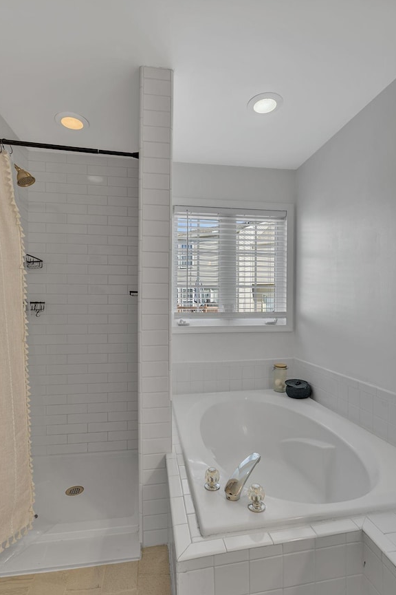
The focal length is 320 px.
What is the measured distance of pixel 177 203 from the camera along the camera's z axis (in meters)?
2.54

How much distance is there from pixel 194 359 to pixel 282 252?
1169mm

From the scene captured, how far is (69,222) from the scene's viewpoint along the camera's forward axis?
2495mm

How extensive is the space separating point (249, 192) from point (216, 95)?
97 centimetres

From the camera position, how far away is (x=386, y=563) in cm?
97

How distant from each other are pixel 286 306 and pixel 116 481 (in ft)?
6.07

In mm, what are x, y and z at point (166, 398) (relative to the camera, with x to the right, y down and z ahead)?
(-157, 502, 1561)

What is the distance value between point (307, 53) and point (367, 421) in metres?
1.92

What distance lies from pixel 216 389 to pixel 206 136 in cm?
187

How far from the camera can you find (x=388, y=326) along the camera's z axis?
5.51ft

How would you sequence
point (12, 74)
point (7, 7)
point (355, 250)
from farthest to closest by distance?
1. point (355, 250)
2. point (12, 74)
3. point (7, 7)

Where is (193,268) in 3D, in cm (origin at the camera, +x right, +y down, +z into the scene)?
(-3, -23, 258)

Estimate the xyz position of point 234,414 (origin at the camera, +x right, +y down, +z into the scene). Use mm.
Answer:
(272, 864, 2317)

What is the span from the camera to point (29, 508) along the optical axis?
148 cm

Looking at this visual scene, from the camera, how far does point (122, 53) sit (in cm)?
151

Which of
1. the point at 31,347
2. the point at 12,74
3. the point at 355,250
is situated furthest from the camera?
the point at 31,347

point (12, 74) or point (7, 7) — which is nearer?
point (7, 7)

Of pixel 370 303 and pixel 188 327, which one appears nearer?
pixel 370 303

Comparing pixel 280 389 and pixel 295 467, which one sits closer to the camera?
pixel 295 467

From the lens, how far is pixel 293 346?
2.69 meters

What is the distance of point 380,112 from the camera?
177cm

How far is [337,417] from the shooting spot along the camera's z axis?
2.02 meters

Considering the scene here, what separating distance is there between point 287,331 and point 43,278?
6.53 feet
